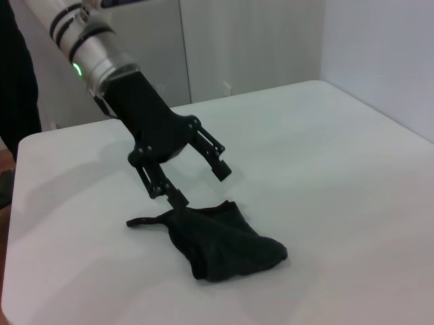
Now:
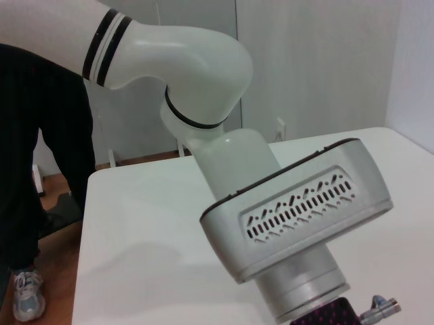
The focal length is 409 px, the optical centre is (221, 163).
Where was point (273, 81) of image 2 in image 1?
[217, 44]
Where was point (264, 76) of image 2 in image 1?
[208, 39]
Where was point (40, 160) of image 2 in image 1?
out of view
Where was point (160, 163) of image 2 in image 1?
[96, 125]
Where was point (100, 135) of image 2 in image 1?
[40, 107]
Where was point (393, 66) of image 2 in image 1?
[325, 17]
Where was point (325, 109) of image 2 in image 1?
[268, 69]
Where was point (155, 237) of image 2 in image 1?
[90, 196]
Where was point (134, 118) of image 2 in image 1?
[76, 89]
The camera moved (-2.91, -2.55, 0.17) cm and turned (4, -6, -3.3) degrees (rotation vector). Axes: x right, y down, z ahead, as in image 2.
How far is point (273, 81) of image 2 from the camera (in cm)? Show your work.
Match in image 1: (217, 44)
Lens distortion: small
With the camera's turn undone = (217, 44) rotated by (-4, 6, 3.3) degrees = (266, 75)
Parallax in x = 266 - 273 = -7 px, too small to triangulate
Estimated depth ~ 170.2 cm
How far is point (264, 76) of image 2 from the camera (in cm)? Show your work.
Match in image 1: (208, 39)
Lens distortion: small
With the camera's turn undone = (208, 39) rotated by (-4, 6, 3.3) degrees = (257, 70)
Parallax in x = 257 - 264 = -7 px, too small to triangulate
Estimated depth ~ 179.7 cm
